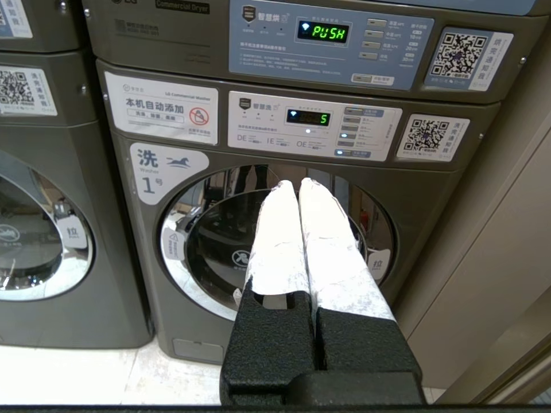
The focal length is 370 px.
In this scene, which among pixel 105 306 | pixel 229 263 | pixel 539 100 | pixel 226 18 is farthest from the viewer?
pixel 105 306

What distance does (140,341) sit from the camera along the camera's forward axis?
3.982 feet

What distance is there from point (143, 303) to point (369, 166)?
2.617 ft

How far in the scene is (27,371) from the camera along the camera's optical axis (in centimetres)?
115.5

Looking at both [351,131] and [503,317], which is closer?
[351,131]

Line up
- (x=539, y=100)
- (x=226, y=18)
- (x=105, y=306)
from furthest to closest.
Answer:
1. (x=105, y=306)
2. (x=539, y=100)
3. (x=226, y=18)

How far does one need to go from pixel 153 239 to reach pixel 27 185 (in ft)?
0.912

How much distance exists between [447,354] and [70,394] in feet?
3.777

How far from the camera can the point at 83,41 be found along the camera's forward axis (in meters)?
0.605

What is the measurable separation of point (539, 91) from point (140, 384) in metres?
1.265

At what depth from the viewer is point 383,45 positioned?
20.93 inches

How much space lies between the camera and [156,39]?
54.0 cm

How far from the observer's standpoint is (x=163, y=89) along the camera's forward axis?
0.592m

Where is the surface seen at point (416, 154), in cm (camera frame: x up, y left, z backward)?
(9.4, -24.9, -66.5)

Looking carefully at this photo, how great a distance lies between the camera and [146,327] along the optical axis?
1188 millimetres

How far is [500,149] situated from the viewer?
2.263 ft

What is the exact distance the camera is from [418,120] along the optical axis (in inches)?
24.34

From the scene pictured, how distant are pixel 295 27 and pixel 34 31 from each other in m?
0.402

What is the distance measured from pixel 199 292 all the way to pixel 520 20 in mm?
826

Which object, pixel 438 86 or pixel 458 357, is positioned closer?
pixel 438 86

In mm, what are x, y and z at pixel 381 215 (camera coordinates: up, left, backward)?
(-18, -218, -776)

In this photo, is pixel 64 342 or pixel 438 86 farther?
pixel 64 342

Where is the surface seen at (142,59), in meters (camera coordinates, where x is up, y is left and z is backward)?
(0.225, 0.203, -0.563)
